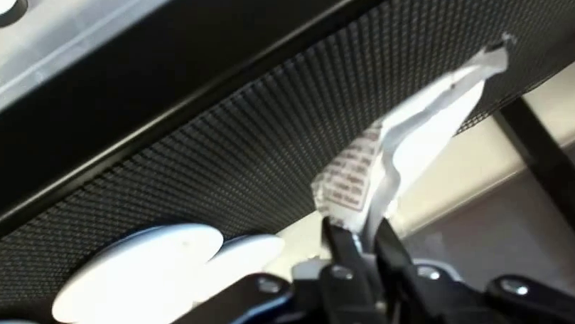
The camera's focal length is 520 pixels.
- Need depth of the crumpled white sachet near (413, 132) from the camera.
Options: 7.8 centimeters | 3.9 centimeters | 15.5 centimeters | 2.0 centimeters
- 15.5 centimeters
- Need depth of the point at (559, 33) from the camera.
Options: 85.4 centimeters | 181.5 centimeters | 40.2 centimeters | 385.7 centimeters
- 40.2 centimeters
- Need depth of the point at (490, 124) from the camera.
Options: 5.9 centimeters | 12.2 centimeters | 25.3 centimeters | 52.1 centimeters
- 52.1 centimeters
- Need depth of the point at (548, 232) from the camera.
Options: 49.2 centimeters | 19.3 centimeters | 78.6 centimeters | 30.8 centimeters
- 49.2 centimeters
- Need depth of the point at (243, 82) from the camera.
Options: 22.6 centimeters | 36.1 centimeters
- 22.6 centimeters
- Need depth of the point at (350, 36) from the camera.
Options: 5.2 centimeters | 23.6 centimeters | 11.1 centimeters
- 23.6 centimeters
